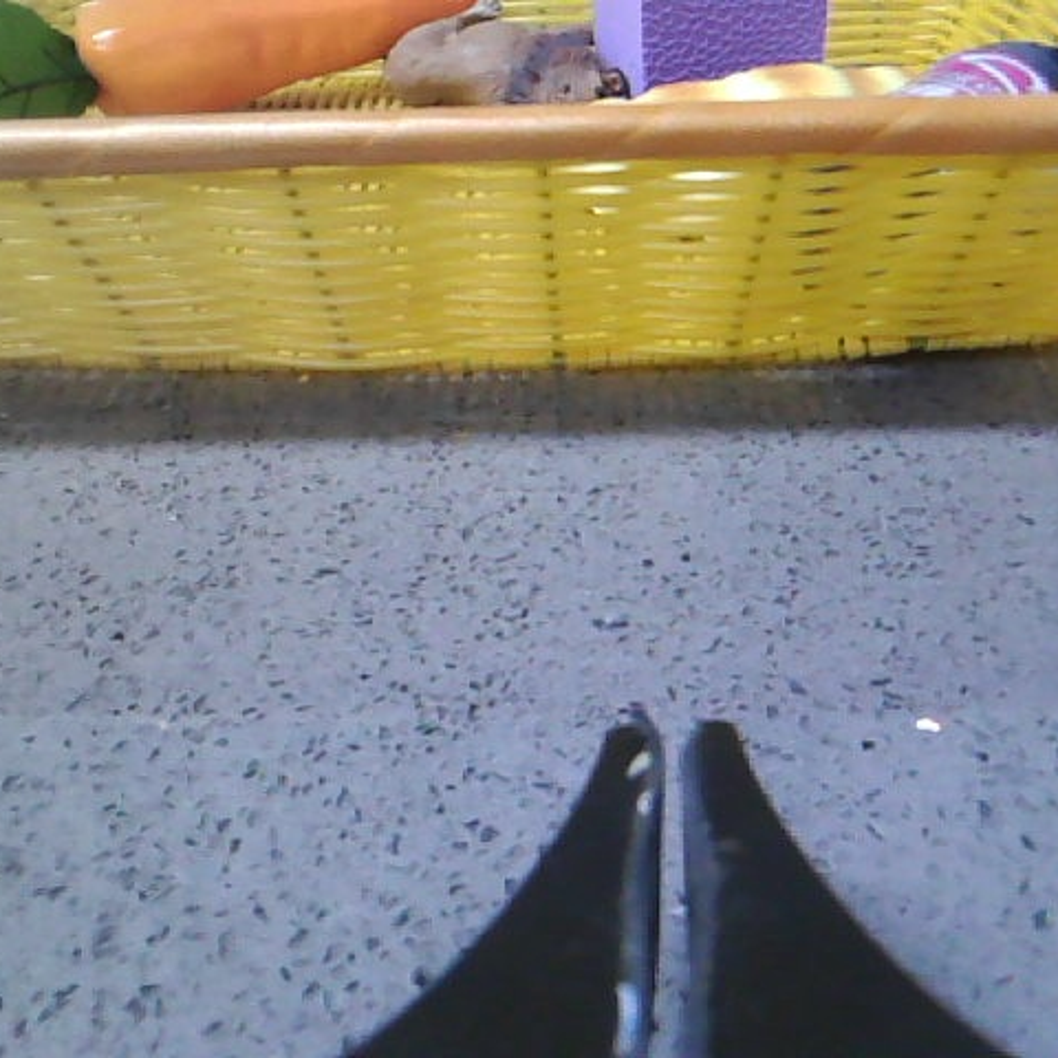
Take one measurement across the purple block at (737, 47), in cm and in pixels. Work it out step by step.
Actual span: about 7.4 cm
Edges: (598, 47), (823, 47)
Span in pixels = 823 - 598 = 225 px
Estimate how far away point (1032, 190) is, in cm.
20.4
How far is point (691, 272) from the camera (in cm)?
22.2
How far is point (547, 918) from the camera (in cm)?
7.8
